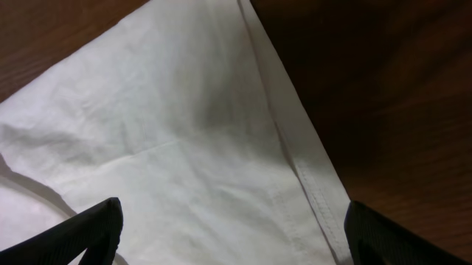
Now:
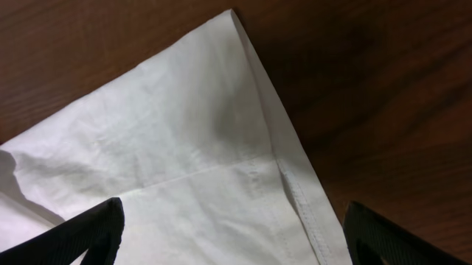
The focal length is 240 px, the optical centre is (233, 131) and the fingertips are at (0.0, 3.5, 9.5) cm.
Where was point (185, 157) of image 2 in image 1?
[175, 121]
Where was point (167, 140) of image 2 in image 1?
[155, 104]
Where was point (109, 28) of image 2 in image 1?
out of view
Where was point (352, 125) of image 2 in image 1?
[357, 78]
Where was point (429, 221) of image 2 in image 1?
[437, 177]
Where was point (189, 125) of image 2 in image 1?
[179, 87]
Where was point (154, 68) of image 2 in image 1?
[137, 23]
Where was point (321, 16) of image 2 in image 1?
out of view
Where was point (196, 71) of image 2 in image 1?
[183, 26]
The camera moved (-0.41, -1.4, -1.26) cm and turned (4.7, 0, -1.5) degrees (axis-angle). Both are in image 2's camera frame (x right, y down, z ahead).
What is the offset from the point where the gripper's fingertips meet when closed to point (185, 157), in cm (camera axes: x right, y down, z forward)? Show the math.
In image 1: (175, 121)
Lens distortion: small
Corrected for the turn = (175, 121) rotated by (-4.7, 0, 1.5) degrees = (175, 139)
Disparity in y = 139 − 157 = -18 px
Pixels from centre = 139 − 131 = 8 px
Depth = (focal length × move down − pixels from centre × move ahead) / disparity = (240 × (-1.4) − 8 × (-1.26)) / (-18) = (-336 − (-10.08)) / (-18) = -325.92 / (-18) = 18.1 cm
Right of the camera = (x − centre x) × depth / focal length = (185 − 233) × 18.1 / 240 = -3.6 cm
Down from the camera = (y − centre y) × depth / focal length = (157 − 131) × 18.1 / 240 = 2.0 cm
From the fingertips = (right, down, depth) − fingertips = (-3.6, 2.0, 18.1) − (0.0, 3.5, 9.5) = (-3.6, -1.5, 8.6) cm
Between the fingers? no
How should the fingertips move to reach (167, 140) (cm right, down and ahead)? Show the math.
In image 1: (155, 104)
Lens distortion: small
Corrected for the turn = (155, 104) rotated by (-4.7, 0, 1.5) degrees = (156, 122)
Disparity in y = 122 − 140 = -18 px
Pixels from centre = 122 − 131 = -9 px
Depth = (focal length × move down − pixels from centre × move ahead) / disparity = (240 × (-1.4) − (-9) × (-1.26)) / (-18) = (-336 − 11.34) / (-18) = -347.34 / (-18) = 19.3 cm
Right of the camera = (x − centre x) × depth / focal length = (167 − 233) × 19.3 / 240 = -5.3 cm
Down from the camera = (y − centre y) × depth / focal length = (140 − 131) × 19.3 / 240 = 0.7 cm
From the fingertips = (right, down, depth) − fingertips = (-5.3, 0.7, 19.3) − (0.0, 3.5, 9.5) = (-5.3, -2.8, 9.8) cm
Between the fingers? no
